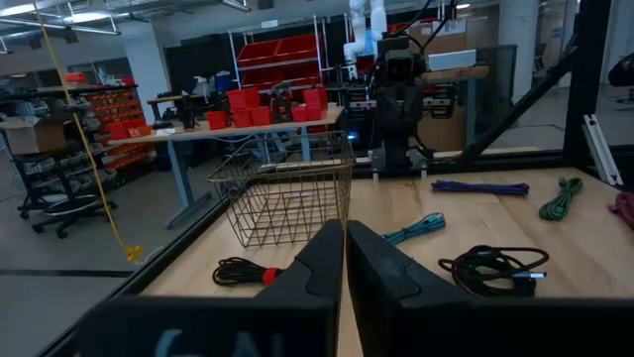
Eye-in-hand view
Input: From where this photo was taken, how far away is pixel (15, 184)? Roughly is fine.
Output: Approximately 377 cm.
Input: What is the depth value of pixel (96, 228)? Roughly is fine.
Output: Approximately 305 cm.
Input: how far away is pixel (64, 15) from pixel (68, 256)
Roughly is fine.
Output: Approximately 419 cm.
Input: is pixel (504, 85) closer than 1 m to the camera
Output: No.
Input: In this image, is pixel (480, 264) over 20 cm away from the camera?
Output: Yes.
